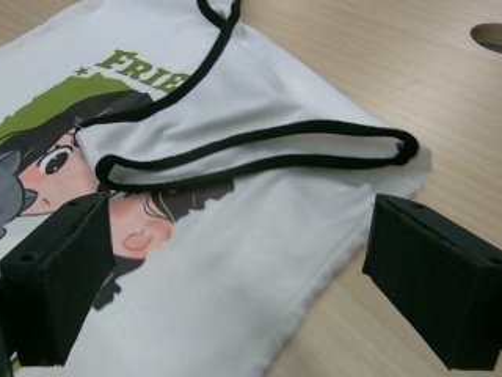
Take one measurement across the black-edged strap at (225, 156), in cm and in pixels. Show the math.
True span ≈ 18.7 cm
Edges: (94, 170), (413, 137)
Apparent span = sqrt((413 - 94)^2 + (170 - 137)^2) = 321 px
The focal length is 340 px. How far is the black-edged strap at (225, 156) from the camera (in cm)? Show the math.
Depth = focal length * true span / apparent span = 340 * 18.7 / 321 = 19.8 cm
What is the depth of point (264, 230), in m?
0.18
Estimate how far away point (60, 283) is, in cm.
7.0
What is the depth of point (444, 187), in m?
0.19
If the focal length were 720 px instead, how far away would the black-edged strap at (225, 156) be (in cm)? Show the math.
Depth = focal length * true span / apparent span = 720 * 18.7 / 321 = 41.9 cm
